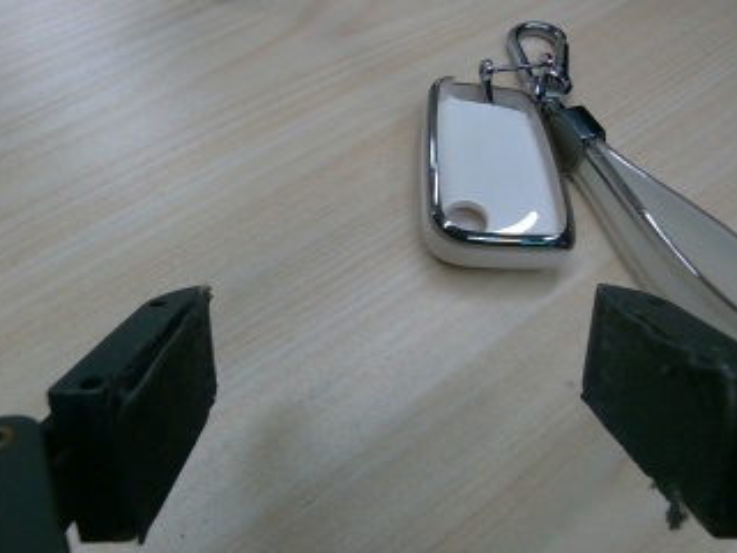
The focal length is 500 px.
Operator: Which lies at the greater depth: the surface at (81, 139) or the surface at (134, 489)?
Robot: the surface at (81, 139)
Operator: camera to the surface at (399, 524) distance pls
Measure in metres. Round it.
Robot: 0.11 meters
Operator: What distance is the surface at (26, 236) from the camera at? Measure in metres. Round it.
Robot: 0.15 meters
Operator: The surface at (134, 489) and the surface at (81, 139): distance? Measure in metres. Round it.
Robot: 0.15 meters
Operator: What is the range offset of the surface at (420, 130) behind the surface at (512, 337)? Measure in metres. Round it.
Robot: 0.04 meters
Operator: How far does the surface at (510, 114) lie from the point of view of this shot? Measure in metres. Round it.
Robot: 0.16 meters
